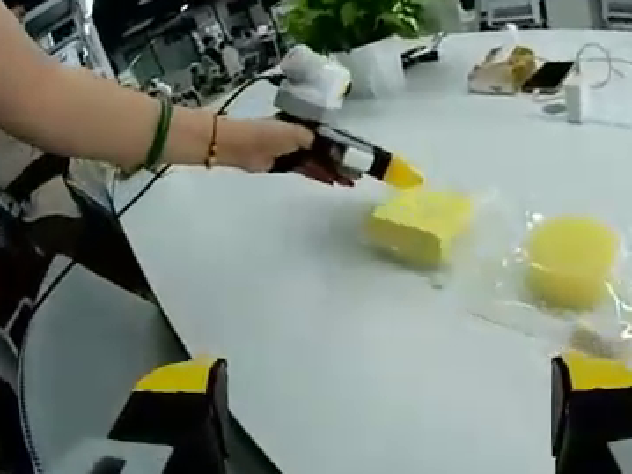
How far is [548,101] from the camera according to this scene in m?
0.501

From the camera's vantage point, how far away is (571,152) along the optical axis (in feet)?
1.255

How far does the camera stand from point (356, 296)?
0.367m

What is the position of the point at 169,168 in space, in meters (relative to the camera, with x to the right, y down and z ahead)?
(-0.464, -0.201, 1.087)

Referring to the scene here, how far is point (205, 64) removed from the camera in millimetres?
5147

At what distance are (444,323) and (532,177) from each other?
224 millimetres

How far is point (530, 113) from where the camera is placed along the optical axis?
0.496m

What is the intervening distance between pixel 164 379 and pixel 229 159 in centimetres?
32.7

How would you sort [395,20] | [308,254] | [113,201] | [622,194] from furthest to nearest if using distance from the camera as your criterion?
[113,201] > [395,20] > [308,254] > [622,194]

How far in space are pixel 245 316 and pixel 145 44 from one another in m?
5.773

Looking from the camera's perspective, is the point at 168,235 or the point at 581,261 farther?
the point at 168,235

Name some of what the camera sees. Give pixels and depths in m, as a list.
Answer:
- potted plant [368,4]: 0.676 m
- square block [421,221]: 0.348 m
- round block [573,261]: 0.235 m

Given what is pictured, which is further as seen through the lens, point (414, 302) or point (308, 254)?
point (308, 254)

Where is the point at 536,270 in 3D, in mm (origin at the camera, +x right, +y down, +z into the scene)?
(172, 30, 257)

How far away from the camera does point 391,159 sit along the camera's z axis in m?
0.395

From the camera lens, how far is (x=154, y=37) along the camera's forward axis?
184.53 inches

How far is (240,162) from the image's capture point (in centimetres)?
40.2

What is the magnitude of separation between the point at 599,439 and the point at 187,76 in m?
6.057
